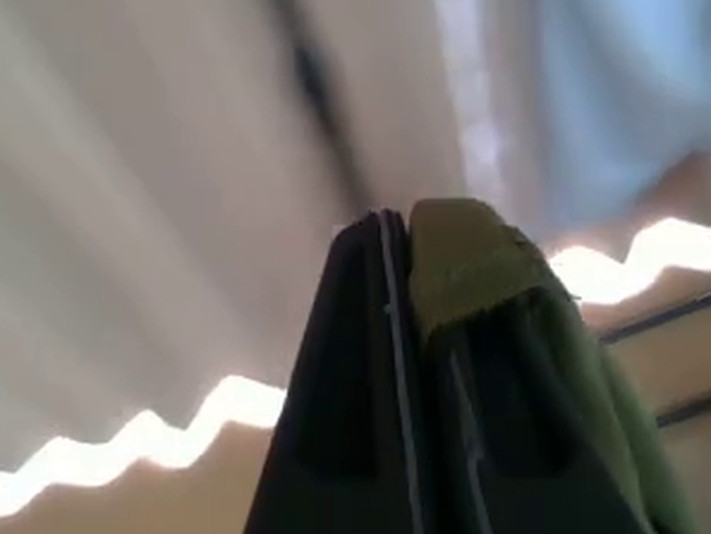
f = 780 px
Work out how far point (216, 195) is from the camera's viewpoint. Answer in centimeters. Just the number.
96.3
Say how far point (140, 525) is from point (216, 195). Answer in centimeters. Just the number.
70.1
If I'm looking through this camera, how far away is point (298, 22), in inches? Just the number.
31.7
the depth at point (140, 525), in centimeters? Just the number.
135.5
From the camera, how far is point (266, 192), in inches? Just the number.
38.5
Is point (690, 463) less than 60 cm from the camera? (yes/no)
no
